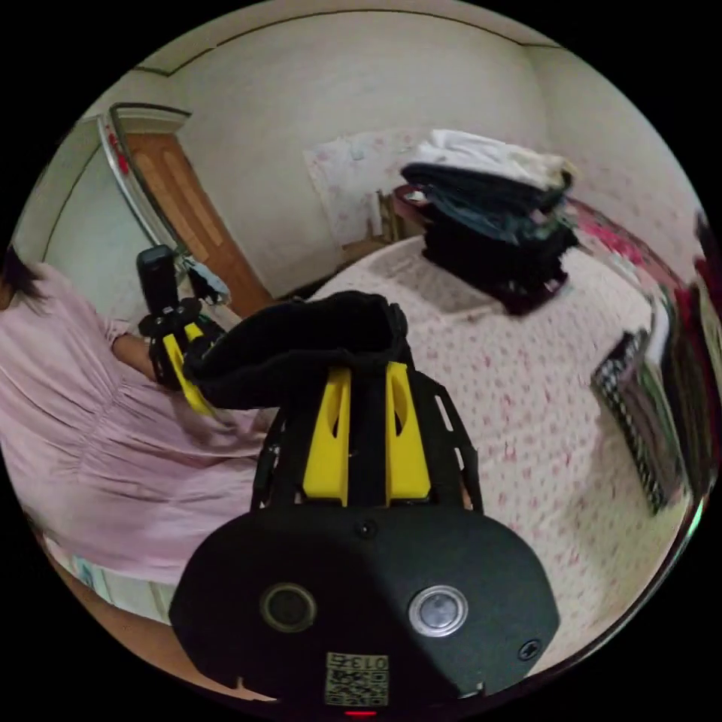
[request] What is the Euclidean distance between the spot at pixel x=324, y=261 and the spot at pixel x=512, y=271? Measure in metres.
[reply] 2.27 m
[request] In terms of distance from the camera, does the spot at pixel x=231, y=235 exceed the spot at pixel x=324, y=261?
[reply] no
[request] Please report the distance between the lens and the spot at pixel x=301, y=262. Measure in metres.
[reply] 2.30 m
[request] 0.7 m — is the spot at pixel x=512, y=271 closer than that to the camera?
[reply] yes
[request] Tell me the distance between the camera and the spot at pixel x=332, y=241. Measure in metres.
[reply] 2.17 m
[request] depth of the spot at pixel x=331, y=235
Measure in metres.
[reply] 2.11 m
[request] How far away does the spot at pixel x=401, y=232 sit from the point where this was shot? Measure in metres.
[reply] 1.78 m
